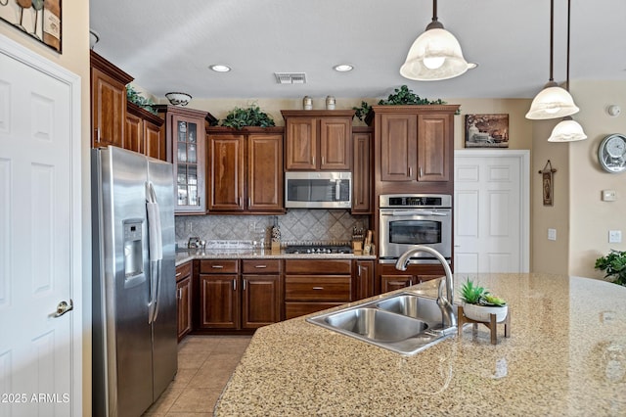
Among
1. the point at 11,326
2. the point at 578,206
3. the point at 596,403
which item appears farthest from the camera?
the point at 578,206

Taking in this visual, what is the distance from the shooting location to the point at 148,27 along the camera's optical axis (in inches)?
103

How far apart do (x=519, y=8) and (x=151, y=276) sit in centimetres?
301

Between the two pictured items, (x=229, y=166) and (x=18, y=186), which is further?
(x=229, y=166)

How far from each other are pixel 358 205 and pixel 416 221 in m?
0.67

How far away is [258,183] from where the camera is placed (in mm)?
4094

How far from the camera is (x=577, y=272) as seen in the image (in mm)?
3639

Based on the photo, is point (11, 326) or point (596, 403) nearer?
point (596, 403)

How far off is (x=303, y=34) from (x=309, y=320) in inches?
84.5

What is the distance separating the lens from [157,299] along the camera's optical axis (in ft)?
8.01

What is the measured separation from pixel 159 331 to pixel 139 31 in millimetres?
2207

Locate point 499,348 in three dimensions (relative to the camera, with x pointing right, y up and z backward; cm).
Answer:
(67, -50, -128)

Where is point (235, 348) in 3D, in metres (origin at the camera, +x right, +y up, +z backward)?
(-0.77, -1.40, -3.54)

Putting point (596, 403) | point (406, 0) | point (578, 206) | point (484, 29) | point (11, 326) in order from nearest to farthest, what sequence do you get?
point (596, 403) → point (11, 326) → point (406, 0) → point (484, 29) → point (578, 206)

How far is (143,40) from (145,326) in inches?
85.1

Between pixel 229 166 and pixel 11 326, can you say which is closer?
pixel 11 326

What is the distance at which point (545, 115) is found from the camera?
1.95m

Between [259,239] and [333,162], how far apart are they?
1312mm

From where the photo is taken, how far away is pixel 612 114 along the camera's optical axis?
3.62 metres

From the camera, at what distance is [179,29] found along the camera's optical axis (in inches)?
103

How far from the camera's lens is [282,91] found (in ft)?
13.3

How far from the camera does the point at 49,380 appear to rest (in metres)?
1.63

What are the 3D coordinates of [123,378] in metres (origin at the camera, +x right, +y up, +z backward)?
(-1.10, -0.99, -2.07)
